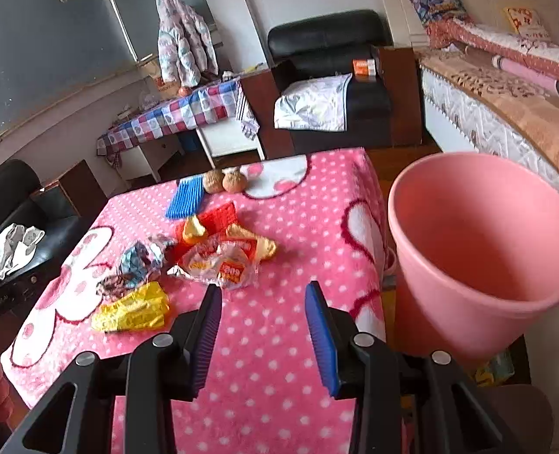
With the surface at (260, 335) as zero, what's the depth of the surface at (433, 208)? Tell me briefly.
About 3.7 in further away.
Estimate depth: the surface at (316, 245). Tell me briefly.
I'd estimate 10.7 in.
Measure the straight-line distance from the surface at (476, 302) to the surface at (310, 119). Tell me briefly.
My estimate is 50.3 in.
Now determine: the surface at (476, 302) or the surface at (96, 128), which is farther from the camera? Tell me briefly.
The surface at (96, 128).
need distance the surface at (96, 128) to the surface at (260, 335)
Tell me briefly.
It's about 87.6 in.
